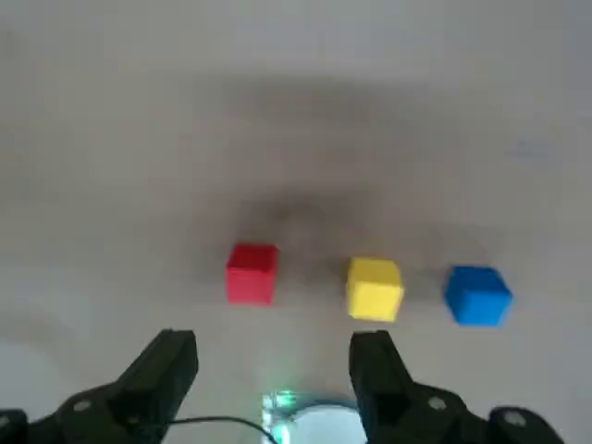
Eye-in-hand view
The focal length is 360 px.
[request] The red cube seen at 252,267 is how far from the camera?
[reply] 37.3cm
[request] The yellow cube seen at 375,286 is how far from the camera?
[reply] 37.6cm
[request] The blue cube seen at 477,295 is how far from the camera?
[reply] 37.7cm
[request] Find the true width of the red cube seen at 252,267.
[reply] 5.0cm
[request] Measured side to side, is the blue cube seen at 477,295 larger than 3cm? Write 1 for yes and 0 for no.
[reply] 1
